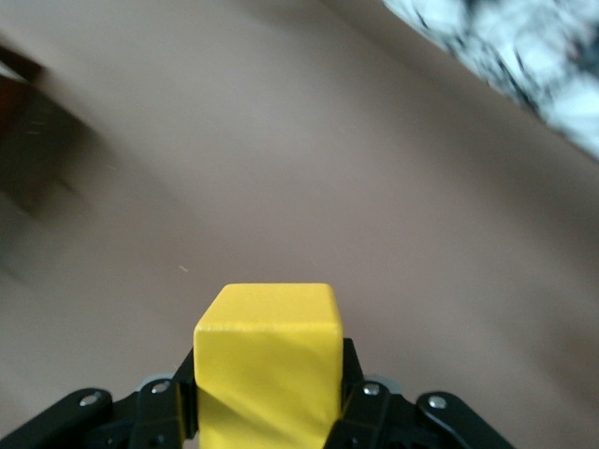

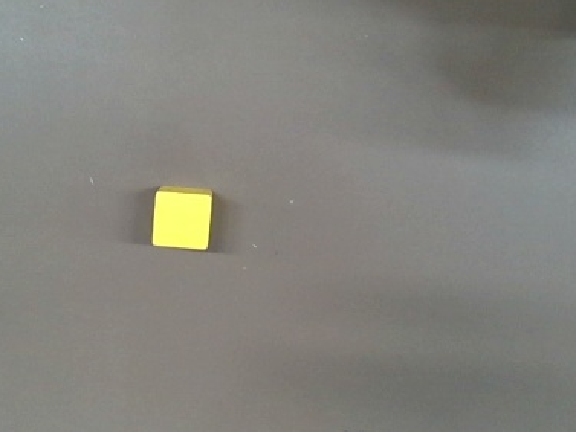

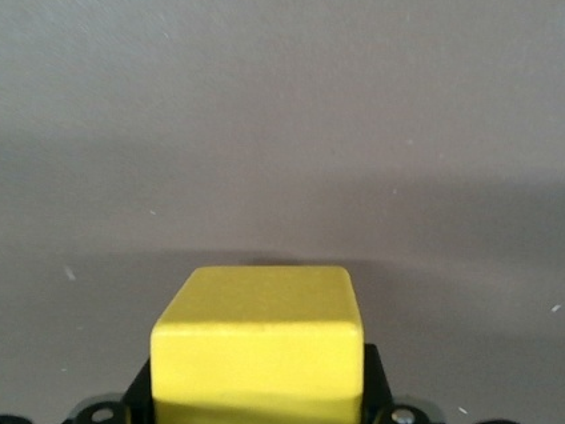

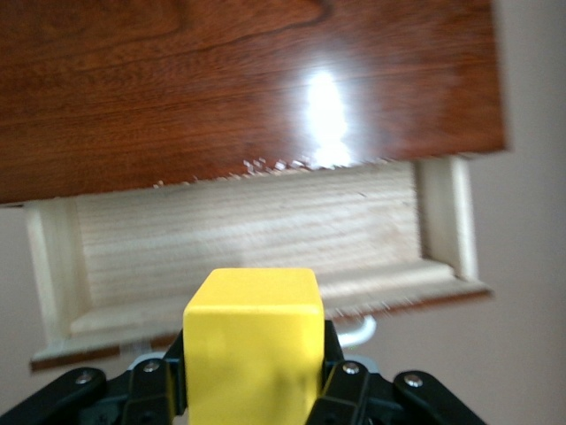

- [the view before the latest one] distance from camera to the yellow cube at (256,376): 122 millimetres
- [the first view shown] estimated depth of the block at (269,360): 122 millimetres
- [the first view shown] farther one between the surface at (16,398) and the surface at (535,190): the surface at (16,398)
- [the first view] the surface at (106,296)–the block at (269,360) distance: 515 millimetres
